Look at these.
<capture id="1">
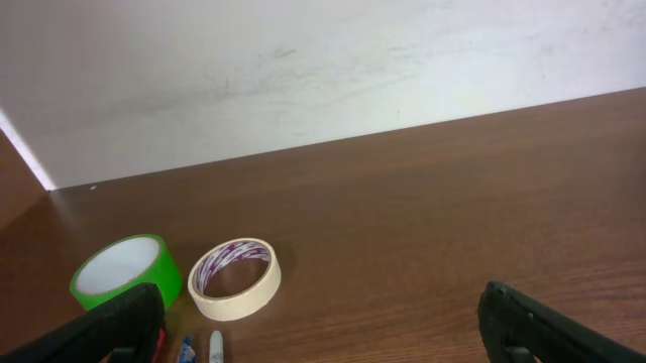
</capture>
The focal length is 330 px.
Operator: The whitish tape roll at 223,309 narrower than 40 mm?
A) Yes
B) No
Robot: B
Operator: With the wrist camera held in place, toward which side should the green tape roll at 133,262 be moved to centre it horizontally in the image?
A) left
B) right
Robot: B
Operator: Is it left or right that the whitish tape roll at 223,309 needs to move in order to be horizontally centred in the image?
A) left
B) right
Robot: B
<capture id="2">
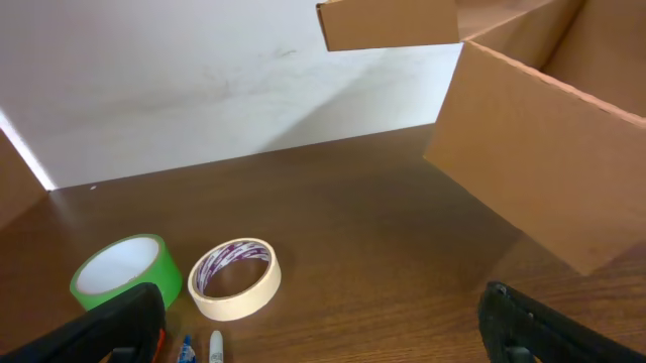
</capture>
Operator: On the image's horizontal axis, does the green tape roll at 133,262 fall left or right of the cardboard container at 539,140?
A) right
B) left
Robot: B
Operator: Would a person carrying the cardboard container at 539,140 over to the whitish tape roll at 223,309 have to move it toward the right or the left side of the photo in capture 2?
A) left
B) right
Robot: A
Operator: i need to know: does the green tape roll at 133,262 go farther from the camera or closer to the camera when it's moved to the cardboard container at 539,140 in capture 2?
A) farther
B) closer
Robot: B
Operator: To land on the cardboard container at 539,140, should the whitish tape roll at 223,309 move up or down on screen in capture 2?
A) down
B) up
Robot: B
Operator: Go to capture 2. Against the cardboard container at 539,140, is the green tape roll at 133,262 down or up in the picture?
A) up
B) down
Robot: B
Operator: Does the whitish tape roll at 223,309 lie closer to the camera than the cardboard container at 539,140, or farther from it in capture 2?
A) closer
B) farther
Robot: B
